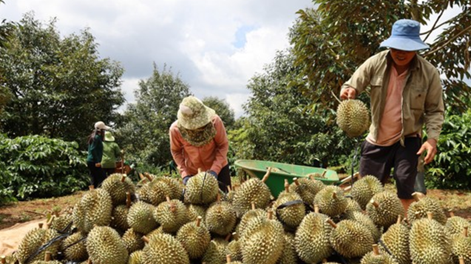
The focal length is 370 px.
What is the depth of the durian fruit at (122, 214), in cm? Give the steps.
Opposite edges: (127, 192), (122, 232)
Physical size ≈ 28.6 cm
Apparent size = √((127 − 122)² + (232 − 192)²) = 40 px
Distance from the camera = focal length × physical size ÷ apparent size = 370 × 28.6 ÷ 40 = 264.6 cm
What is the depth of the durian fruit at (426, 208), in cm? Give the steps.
Opposite edges: (406, 216), (446, 216)
Physical size ≈ 27.3 cm
Apparent size = 446 − 406 = 40 px
Distance from the camera = focal length × physical size ÷ apparent size = 370 × 27.3 ÷ 40 = 252.5 cm
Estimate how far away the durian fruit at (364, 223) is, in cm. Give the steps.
Opposite edges: (349, 211), (379, 237)
Physical size ≈ 25.9 cm
Apparent size = √((379 − 349)² + (237 − 211)²) = 40 px
Distance from the camera = focal length × physical size ÷ apparent size = 370 × 25.9 ÷ 40 = 239.6 cm
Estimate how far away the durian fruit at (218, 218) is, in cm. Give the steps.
Opposite edges: (220, 201), (220, 235)
Physical size ≈ 23.2 cm
Apparent size = 235 − 201 = 34 px
Distance from the camera = focal length × physical size ÷ apparent size = 370 × 23.2 ÷ 34 = 252.5 cm
